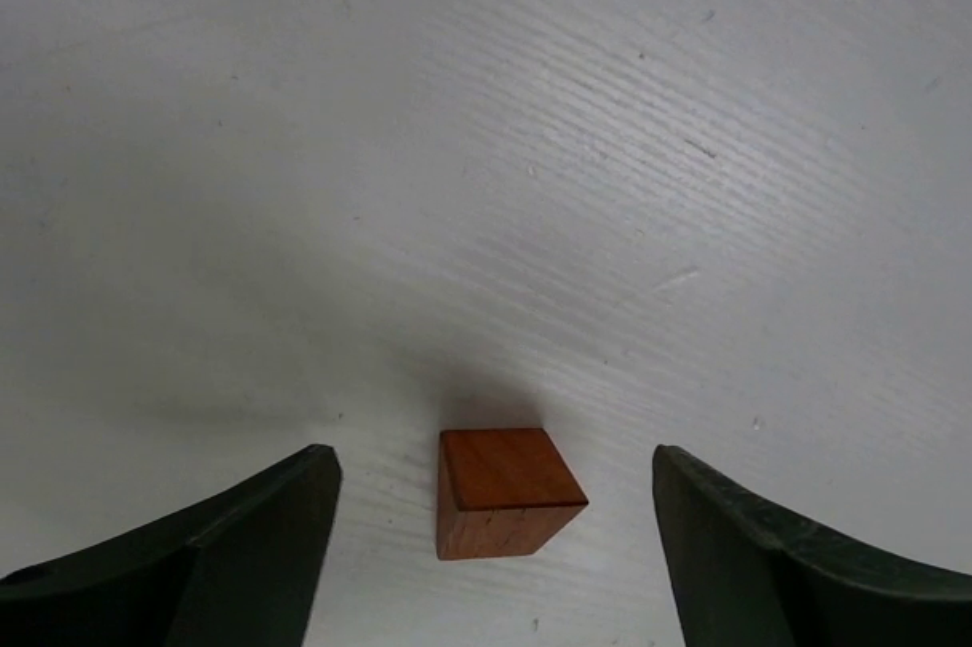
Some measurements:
How far must the fingertips go to be at the reddish-brown block? In inches, please. Format: JSON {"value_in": 0.6}
